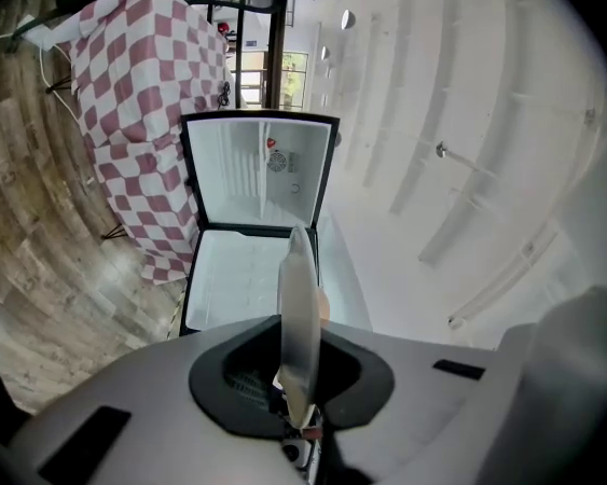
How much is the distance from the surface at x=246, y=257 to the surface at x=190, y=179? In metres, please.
Straight line: 0.346m.
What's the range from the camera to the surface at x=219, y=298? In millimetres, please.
It's 475mm away.
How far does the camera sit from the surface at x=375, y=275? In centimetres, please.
Around 249.3cm.
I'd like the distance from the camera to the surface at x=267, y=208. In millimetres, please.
697mm.
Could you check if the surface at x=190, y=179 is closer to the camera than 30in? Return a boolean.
true
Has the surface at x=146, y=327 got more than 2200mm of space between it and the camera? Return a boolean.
false
